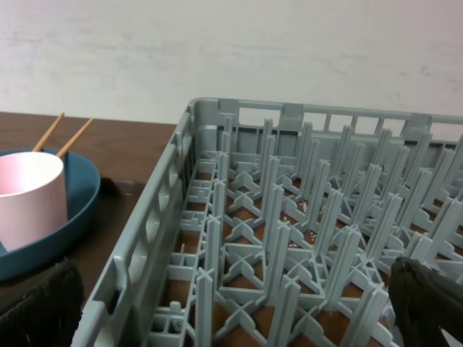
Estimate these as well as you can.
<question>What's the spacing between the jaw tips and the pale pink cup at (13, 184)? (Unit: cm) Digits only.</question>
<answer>29.6</answer>
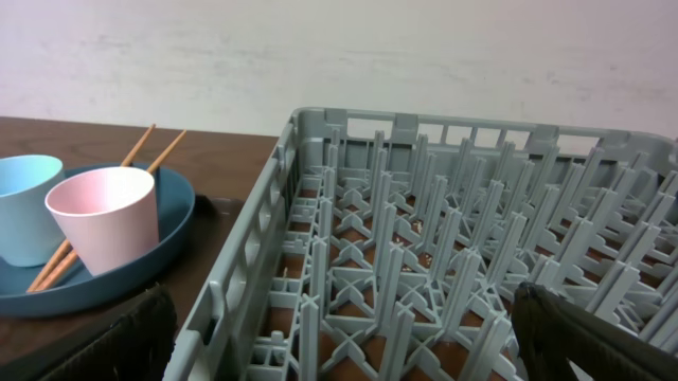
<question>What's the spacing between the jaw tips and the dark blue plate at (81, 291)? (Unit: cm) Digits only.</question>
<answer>24.5</answer>
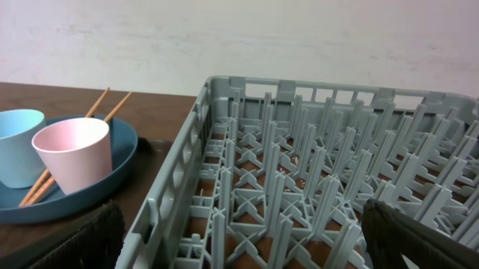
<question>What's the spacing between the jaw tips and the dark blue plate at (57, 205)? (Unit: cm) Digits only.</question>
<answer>24.5</answer>
